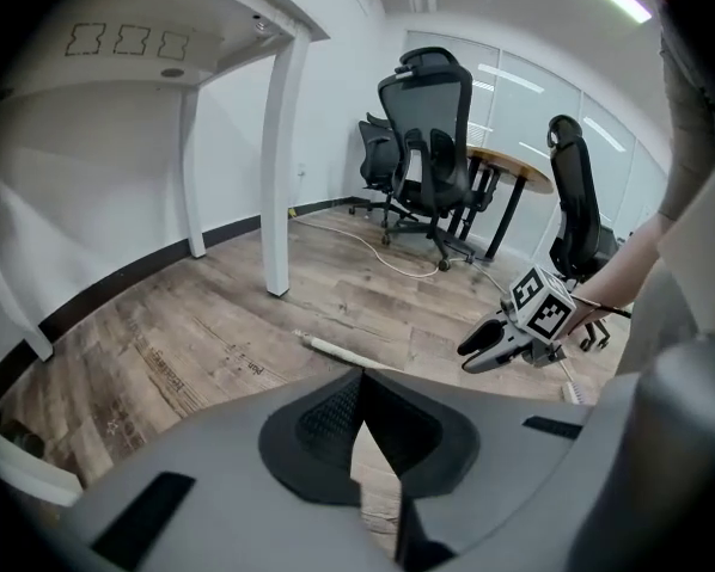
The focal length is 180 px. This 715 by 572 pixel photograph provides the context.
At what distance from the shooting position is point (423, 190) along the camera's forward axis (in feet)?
2.622

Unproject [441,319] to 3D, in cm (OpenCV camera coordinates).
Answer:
(29.5, 11.8, 59.3)

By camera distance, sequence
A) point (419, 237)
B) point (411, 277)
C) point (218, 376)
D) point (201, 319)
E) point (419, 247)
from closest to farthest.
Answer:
point (218, 376)
point (201, 319)
point (411, 277)
point (419, 247)
point (419, 237)

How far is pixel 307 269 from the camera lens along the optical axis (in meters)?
0.724

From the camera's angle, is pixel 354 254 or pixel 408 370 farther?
pixel 354 254

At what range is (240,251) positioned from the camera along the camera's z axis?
0.766m

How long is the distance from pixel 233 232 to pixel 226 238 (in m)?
0.055

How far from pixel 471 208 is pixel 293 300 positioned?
1.029 meters

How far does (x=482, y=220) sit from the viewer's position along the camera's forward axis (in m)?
1.828

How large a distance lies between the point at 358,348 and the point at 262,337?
0.799ft

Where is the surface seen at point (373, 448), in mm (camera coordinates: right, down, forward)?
(27, 287, 255)

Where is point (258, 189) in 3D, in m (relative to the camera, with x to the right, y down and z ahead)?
(-0.575, -0.561, 0.906)

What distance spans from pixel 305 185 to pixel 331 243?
0.679 m

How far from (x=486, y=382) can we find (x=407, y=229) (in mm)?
961

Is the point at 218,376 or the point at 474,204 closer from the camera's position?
the point at 218,376

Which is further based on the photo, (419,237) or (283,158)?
(419,237)

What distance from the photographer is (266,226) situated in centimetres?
43.1

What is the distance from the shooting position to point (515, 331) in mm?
218

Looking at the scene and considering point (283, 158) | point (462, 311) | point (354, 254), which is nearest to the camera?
point (283, 158)

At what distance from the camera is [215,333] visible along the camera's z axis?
0.393 meters

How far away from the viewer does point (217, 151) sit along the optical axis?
1.894ft

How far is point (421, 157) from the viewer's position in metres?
0.723

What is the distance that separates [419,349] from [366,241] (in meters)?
0.784
